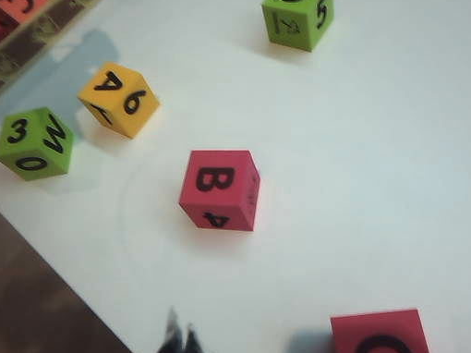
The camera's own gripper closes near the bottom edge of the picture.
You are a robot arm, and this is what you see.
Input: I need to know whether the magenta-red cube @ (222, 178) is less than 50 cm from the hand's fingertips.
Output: Yes
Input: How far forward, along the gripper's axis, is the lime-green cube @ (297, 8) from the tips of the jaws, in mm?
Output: Looks like 367 mm.
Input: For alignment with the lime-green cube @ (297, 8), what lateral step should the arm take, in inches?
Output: That's 2.9 in right.
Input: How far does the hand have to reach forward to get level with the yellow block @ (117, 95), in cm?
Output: That'd be 32.7 cm.
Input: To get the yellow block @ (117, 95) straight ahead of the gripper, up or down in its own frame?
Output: Go down.
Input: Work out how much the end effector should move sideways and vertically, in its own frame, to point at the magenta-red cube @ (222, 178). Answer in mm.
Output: Move 4 mm right and 91 mm down.
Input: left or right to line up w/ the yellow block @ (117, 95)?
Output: Looks like left.
